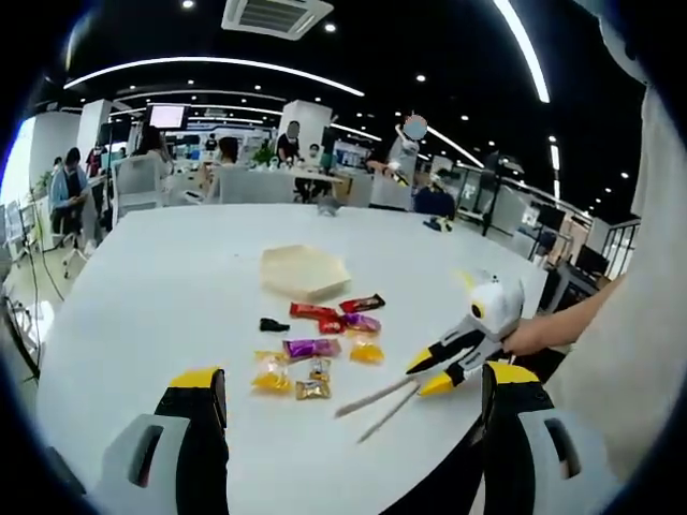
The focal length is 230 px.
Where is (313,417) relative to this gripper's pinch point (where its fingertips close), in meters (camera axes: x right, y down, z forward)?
(-0.041, 0.135, 0.103)

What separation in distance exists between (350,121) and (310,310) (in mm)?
6115

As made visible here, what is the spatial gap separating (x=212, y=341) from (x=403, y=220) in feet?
4.24

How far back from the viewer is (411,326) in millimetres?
437

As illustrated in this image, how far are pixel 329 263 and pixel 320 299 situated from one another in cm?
13.9

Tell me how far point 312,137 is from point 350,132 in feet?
3.42

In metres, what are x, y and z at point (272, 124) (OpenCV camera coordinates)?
(-2.173, -3.883, 5.223)

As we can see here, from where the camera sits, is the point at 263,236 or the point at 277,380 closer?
the point at 277,380

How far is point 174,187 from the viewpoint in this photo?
56.93 inches

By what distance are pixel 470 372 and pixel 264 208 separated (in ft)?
3.35

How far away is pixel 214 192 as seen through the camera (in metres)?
1.59

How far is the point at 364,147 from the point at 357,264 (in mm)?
5668

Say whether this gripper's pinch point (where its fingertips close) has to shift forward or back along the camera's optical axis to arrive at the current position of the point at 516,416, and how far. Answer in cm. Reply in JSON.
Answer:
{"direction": "back", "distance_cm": 7.3}

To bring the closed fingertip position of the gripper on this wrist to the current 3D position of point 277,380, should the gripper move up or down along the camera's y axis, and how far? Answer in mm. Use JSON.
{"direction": "down", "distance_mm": 95}

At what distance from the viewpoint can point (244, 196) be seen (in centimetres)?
115.4

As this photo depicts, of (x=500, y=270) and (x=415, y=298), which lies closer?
(x=415, y=298)

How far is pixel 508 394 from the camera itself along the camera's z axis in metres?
0.07

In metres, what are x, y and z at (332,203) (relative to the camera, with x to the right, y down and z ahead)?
(-0.087, -0.296, 1.080)

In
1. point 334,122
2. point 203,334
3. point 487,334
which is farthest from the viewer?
point 334,122

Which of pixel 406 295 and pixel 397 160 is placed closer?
pixel 406 295

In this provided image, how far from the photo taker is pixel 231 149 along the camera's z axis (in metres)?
1.56

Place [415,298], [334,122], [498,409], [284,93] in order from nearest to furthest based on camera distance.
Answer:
[498,409] → [415,298] → [284,93] → [334,122]

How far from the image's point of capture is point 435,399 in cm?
27.7

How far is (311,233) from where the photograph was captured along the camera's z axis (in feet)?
2.66

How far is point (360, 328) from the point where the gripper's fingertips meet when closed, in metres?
0.28

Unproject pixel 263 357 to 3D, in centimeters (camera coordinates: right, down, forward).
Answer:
(-11.8, 12.7, 27.5)

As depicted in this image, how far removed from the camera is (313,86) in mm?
3872
